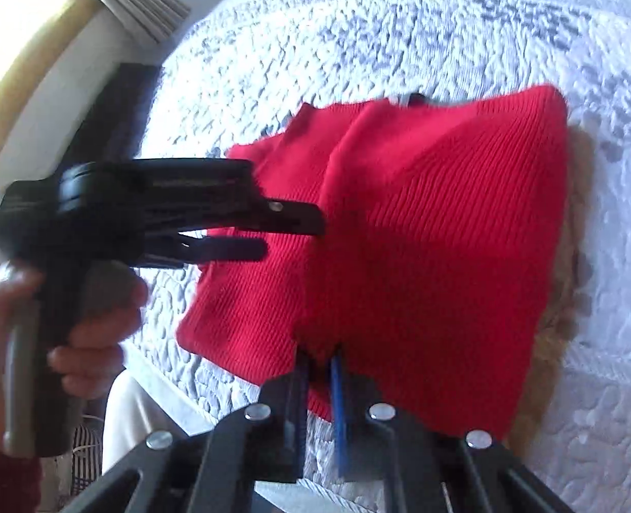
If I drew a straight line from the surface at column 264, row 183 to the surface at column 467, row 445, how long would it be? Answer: 26.8cm
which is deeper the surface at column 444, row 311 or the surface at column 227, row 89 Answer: the surface at column 227, row 89
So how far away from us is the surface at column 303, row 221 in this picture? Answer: 17.4cm
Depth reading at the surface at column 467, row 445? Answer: 6.1cm
